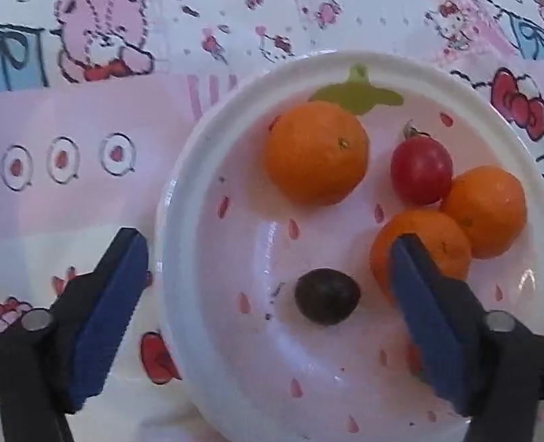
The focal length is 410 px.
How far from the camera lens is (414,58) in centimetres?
18.7

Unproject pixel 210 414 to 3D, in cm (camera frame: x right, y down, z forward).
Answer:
(-2.0, 6.7, 13.0)

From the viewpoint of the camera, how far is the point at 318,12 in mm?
193

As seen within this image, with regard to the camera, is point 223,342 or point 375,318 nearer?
point 223,342

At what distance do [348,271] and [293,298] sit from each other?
0.091 feet

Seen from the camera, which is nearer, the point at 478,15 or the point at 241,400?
the point at 241,400

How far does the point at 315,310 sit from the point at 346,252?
3.4cm

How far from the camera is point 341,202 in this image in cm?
18.8

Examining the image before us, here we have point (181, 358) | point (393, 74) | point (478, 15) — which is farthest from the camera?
point (478, 15)

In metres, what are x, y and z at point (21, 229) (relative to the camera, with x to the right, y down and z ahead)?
(-0.100, 0.008, 0.144)

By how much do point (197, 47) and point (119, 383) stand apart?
0.478ft

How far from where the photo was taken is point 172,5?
0.173m

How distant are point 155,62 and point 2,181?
8.3 cm

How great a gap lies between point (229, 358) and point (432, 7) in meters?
0.219

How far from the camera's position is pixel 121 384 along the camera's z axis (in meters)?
0.144

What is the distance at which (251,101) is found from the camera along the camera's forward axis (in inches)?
6.47

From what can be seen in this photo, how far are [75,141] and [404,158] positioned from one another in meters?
0.142

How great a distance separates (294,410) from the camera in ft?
0.509

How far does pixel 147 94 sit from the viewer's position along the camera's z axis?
0.158 metres

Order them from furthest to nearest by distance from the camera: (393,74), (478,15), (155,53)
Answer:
(478,15)
(393,74)
(155,53)

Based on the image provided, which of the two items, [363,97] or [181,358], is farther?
[363,97]

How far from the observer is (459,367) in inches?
2.89

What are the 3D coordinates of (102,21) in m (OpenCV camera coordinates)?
(-0.076, -0.085, 0.156)
